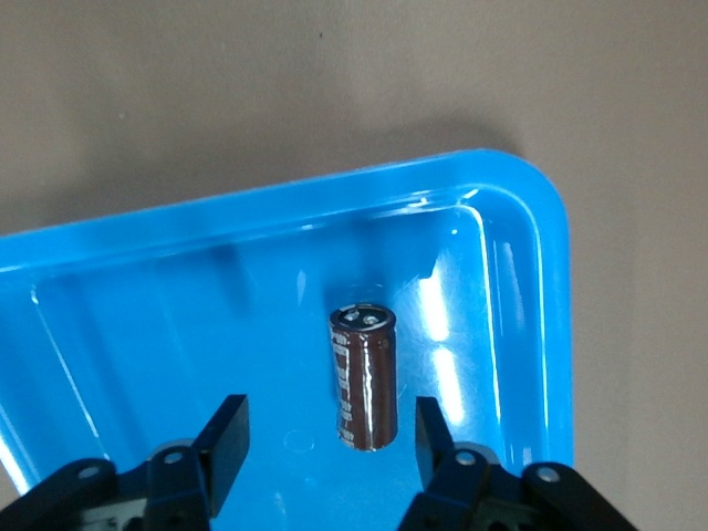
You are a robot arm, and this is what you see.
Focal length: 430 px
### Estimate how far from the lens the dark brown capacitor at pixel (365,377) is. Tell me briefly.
Looking through the camera, the dark brown capacitor at pixel (365,377) is about 184 millimeters away.

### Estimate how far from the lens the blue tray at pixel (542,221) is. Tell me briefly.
Looking through the camera, the blue tray at pixel (542,221) is about 158 millimeters away.

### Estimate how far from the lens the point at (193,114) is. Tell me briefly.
Looking through the camera, the point at (193,114) is about 180 millimeters away.

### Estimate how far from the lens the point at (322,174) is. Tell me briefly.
Looking through the camera, the point at (322,174) is about 187 millimeters away.

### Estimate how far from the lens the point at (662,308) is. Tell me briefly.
Looking through the camera, the point at (662,308) is about 205 millimeters away.

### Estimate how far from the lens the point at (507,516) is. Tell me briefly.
Looking through the camera, the point at (507,516) is about 103 millimeters away.

